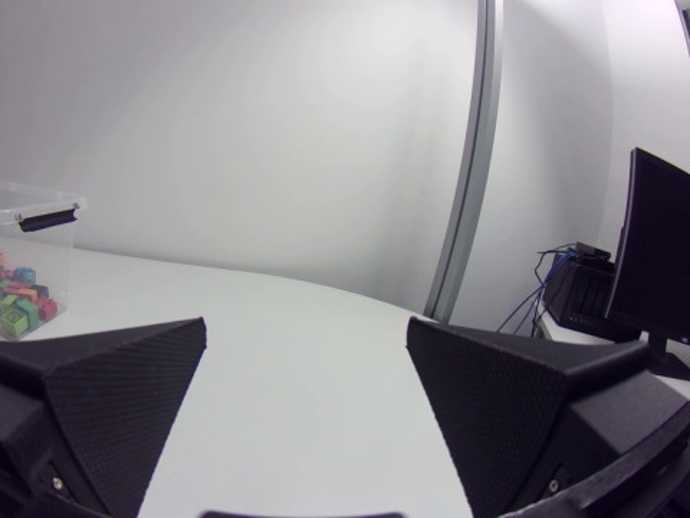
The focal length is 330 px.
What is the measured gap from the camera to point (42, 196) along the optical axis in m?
0.342

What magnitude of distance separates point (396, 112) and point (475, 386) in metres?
0.874

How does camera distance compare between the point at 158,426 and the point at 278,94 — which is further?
the point at 278,94

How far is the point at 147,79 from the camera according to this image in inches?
22.88

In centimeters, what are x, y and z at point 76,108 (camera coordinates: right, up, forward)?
(-63.9, 36.1, 52.8)

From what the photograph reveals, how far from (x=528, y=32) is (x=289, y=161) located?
3.595 feet

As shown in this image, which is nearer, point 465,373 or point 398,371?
point 465,373

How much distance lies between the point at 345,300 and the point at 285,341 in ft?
0.874

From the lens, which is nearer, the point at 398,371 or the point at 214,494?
the point at 214,494

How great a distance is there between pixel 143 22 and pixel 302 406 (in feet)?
2.891

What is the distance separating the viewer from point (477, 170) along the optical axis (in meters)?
0.667

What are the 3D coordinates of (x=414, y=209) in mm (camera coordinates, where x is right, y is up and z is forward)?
(203, 141, 925)

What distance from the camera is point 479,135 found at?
2.145ft

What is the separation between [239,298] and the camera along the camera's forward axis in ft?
1.991

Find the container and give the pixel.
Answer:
[7,216]

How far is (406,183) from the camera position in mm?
893

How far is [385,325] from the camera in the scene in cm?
63.9

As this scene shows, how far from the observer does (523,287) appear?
3.952 ft
